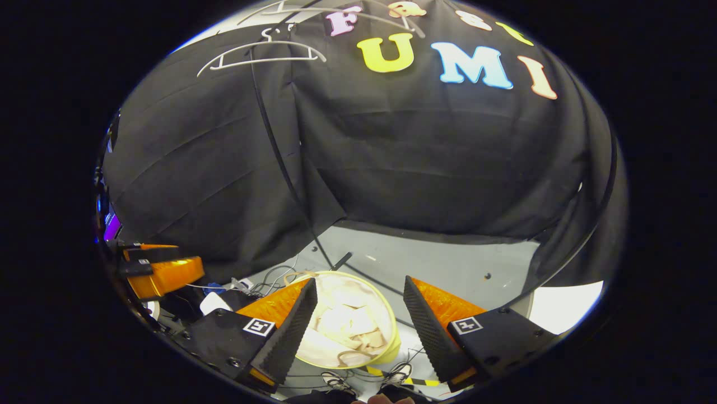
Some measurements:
Prompt: distance from camera to the grey floor at (448, 264) (millimetres)?
Response: 977 mm

Prompt: Hey, which is nearer the camera, the spot at (469, 218) or the spot at (429, 226)?
Response: The spot at (469, 218)

Prompt: Tell me the distance from the viewpoint to the spot at (276, 197). I need it in millimetres.
Response: 1079 mm

Prompt: Looking at this photo, what's the depth of the spot at (470, 196) (millimetres)?
Response: 889 mm

Prompt: From where the camera sits, does the spot at (257, 315) lie nearer than the spot at (440, 251)? (Y/N)
Response: Y

Prompt: Please tell me the depth of the spot at (477, 145) as seen from the camera. I need it in millimetres.
Response: 680 mm

